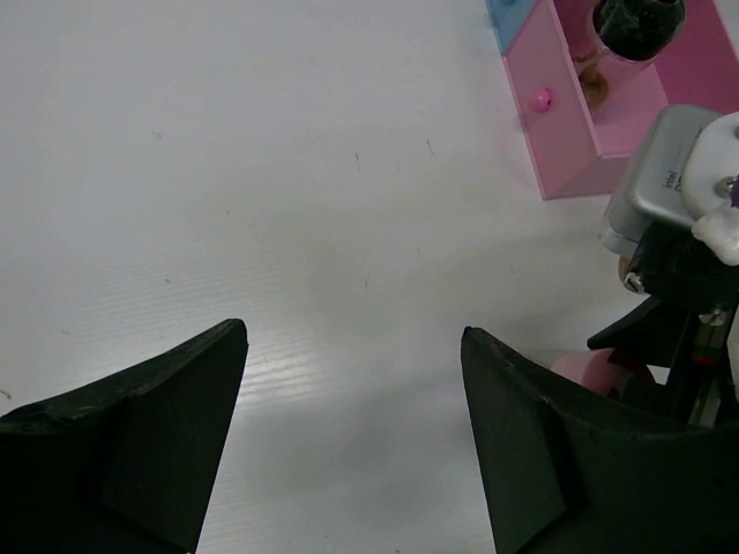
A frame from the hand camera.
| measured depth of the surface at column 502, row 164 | 39.1 cm. |
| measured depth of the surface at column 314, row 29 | 39.2 cm. |
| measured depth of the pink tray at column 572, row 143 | 34.4 cm. |
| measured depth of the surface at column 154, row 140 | 34.0 cm. |
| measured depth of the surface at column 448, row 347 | 33.9 cm. |
